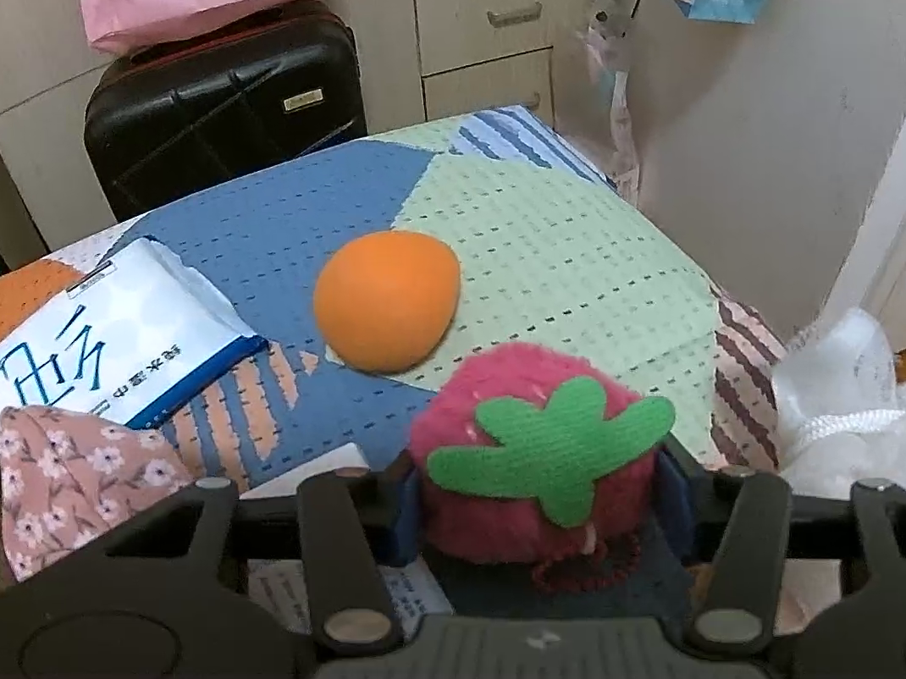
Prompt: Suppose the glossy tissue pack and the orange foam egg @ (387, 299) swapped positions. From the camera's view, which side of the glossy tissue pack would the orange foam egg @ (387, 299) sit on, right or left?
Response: left

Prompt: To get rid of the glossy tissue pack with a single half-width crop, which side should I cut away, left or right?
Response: left

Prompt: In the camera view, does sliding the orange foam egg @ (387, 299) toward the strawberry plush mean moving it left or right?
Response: right

